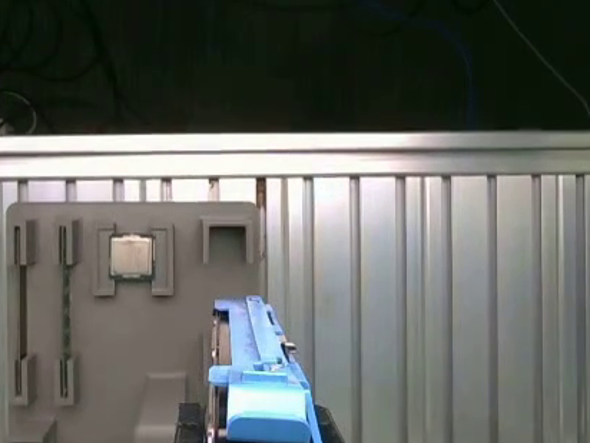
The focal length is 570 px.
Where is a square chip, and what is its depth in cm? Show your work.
Position in the image: (132, 254)
Edges: (131, 234), (131, 278)
Size in pixels = 278 − 234 = 44 px
Physical size ≈ 3.6 cm
Distance from the camera = focal length × physical size / size in pixels = 570 × 3.6 / 44 = 46.6 cm
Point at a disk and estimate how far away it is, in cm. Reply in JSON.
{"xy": [251, 354], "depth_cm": 16.8}
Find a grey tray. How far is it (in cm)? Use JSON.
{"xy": [135, 349], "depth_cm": 46.7}
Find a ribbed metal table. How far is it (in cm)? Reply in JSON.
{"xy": [450, 291], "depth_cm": 48.6}
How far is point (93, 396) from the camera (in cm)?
46.6
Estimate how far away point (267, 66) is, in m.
1.32
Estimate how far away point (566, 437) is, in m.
0.49
